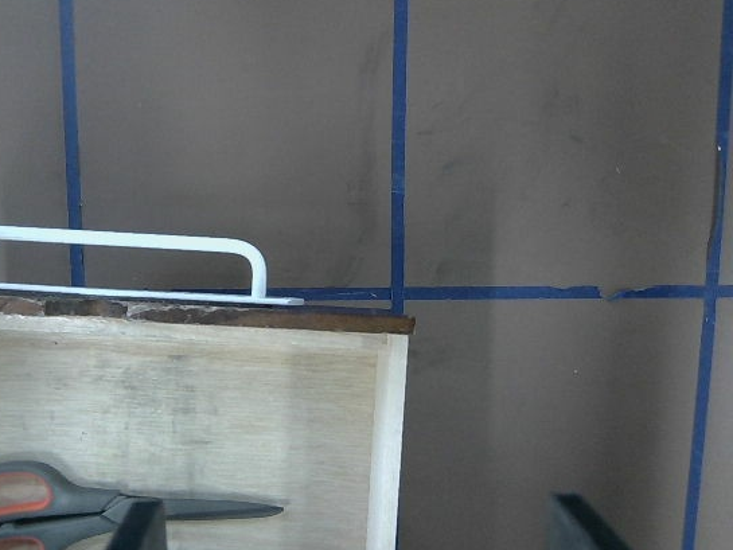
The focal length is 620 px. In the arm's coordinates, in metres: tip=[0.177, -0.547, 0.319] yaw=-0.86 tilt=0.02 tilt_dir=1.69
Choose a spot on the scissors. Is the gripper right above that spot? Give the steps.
Scissors: at (20, 490)
Where the gripper would land: (333, 354)
Gap right in the picture ≈ -0.184 m
Gap up in the picture ≈ -0.079 m
Picture right, in the arm's axes = (cos(yaw), sin(yaw)) = (cos(-0.86), sin(-0.86)) = (0.652, -0.758)
Picture up, in the arm's axes = (-sin(yaw), cos(yaw)) = (0.758, 0.652)
Move = gap right * picture right + gap up * picture up = -0.184 * (0.652, -0.758) + (-0.079) * (0.758, 0.652) = (-0.180, 0.088) m
Target = tip + move = (0.177, -0.547) + (-0.180, 0.088) = (-0.003, -0.459) m
Distance to move = sqrt((-0.180)^2 + 0.088^2) = 0.200 m
Lined up (within 0.02 m)? 0.200 >= 0.02, so no
